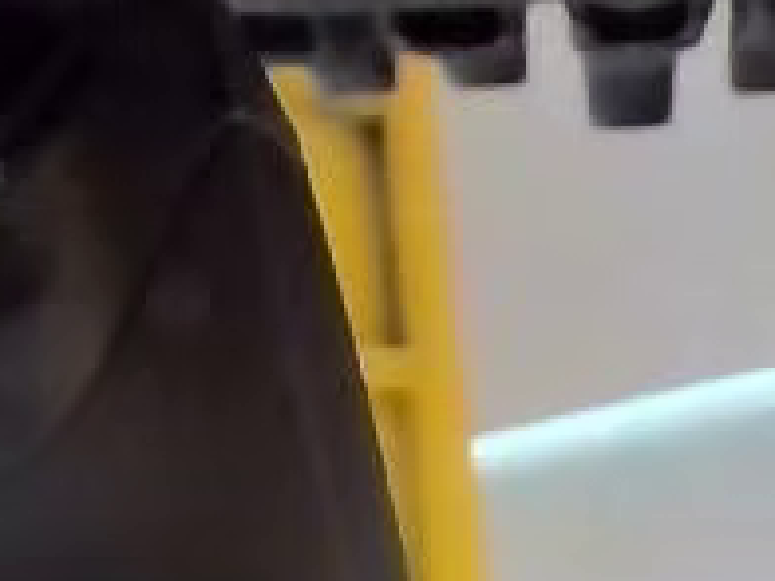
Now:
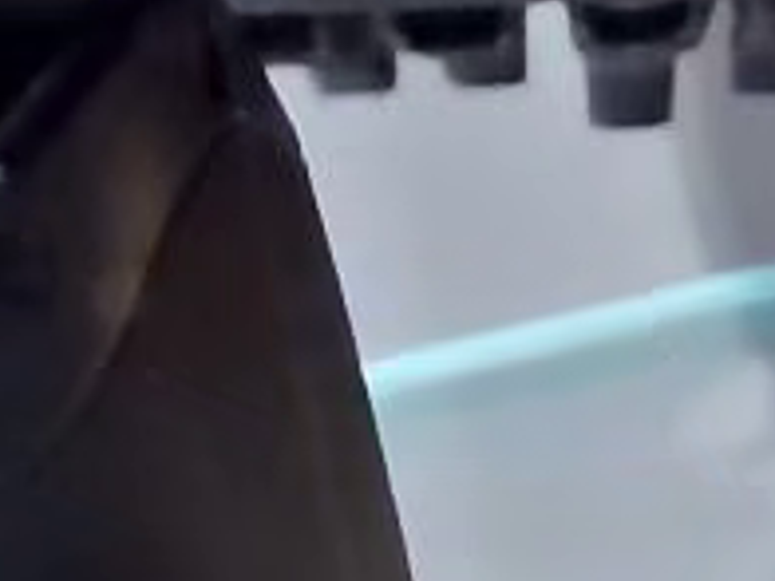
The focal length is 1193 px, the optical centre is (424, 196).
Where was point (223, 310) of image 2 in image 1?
on the gripper
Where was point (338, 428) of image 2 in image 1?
on the gripper
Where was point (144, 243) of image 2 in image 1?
on the gripper
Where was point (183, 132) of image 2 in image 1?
on the gripper
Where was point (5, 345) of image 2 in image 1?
on the gripper
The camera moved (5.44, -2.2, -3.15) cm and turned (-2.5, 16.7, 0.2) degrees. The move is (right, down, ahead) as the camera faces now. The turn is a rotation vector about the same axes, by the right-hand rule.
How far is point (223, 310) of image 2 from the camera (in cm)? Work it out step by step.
Match in image 1: it moves with the camera, so can't triangulate
Depth by eye: about 7.6 cm
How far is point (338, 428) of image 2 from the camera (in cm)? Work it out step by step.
Match in image 1: it moves with the camera, so can't triangulate
Depth by eye: about 8.8 cm
